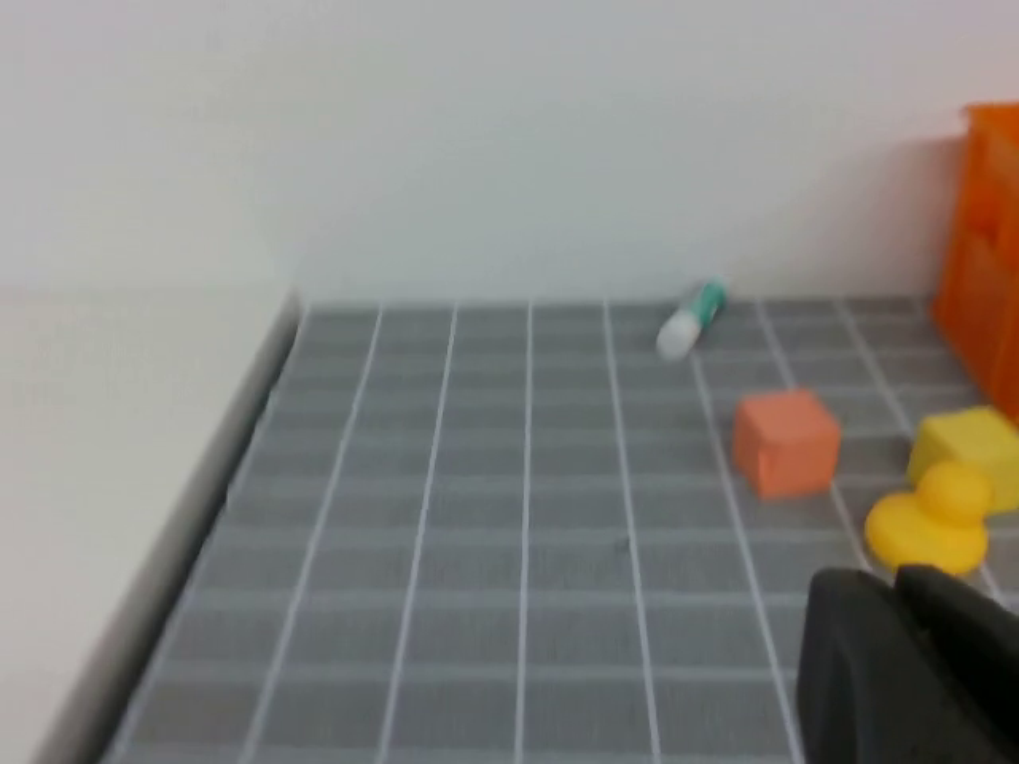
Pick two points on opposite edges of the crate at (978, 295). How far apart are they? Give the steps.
True span ≈ 14.5 cm
Opposite edges: (976, 107), (976, 379)
Apparent span = 379 − 107 = 272 px
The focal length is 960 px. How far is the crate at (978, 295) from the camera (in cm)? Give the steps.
Depth = focal length × true span / apparent span = 960 × 14.5 / 272 = 51.2 cm
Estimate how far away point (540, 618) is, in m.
0.396
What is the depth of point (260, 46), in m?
0.549
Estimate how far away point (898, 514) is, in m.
0.407
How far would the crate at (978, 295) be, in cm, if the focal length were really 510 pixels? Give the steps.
Depth = focal length × true span / apparent span = 510 × 14.5 / 272 = 27.2 cm
